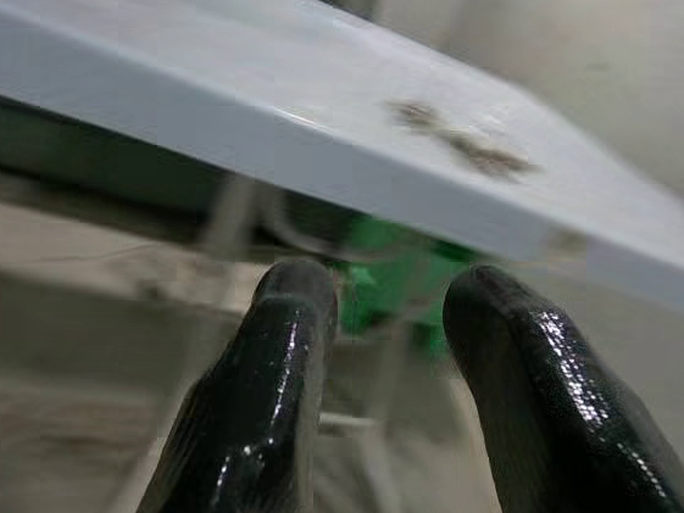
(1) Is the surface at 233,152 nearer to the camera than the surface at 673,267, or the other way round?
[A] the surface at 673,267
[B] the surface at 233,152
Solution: [B]
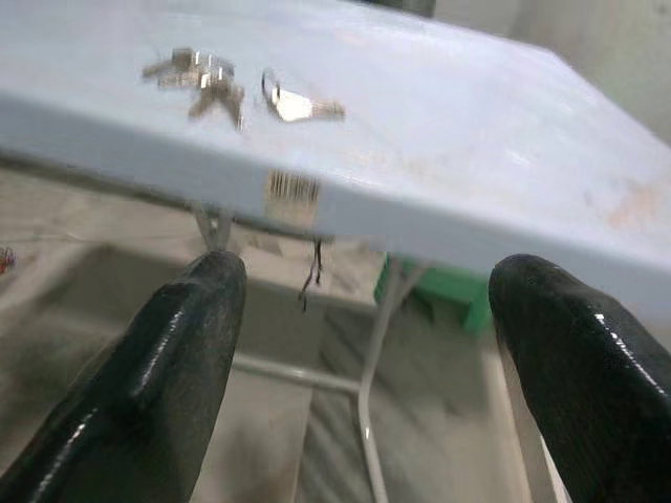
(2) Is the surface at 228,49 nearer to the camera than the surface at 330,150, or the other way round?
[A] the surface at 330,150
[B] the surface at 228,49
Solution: [A]
